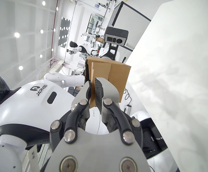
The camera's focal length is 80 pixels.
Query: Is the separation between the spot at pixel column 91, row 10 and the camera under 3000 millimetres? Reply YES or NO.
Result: NO
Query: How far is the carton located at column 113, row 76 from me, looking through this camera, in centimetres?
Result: 15.4 centimetres
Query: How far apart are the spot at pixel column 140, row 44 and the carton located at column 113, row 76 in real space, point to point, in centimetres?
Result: 65.2 centimetres
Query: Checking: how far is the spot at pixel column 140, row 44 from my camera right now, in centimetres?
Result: 63.8 centimetres
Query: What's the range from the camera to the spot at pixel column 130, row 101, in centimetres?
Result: 159.6 centimetres
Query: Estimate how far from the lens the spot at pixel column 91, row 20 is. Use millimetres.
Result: 5738 millimetres
